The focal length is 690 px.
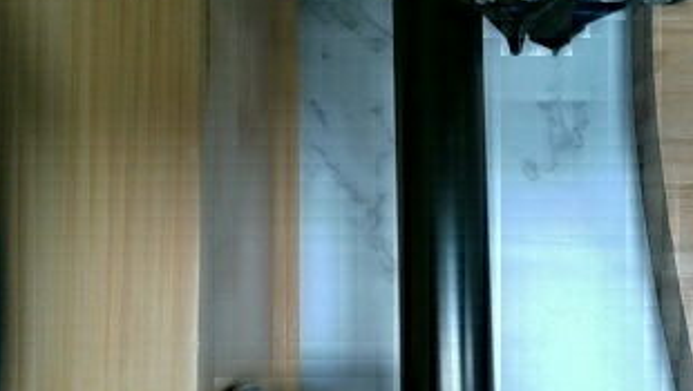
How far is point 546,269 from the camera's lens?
0.221 metres

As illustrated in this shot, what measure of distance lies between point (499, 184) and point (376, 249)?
0.046 meters

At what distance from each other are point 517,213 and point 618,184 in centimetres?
3.4

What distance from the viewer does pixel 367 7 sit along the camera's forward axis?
0.231m

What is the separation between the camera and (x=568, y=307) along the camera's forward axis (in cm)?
22.0

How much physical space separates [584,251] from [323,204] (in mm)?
87

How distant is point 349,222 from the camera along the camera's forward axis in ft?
0.743

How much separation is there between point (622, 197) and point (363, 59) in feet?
0.319

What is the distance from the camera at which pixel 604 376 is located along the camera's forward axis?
0.217 m

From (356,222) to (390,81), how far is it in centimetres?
4.8

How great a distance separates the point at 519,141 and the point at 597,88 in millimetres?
32

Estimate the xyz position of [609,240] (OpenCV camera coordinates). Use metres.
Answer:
(0.086, 0.015, 0.220)

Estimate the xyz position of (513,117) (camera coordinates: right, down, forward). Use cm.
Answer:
(5.5, -2.6, 22.6)

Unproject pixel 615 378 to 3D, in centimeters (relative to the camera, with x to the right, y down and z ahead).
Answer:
(8.6, 5.8, 21.7)

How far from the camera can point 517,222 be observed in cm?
22.3

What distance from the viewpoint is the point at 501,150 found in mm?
225

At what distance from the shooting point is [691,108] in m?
0.219

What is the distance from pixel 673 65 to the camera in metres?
0.221
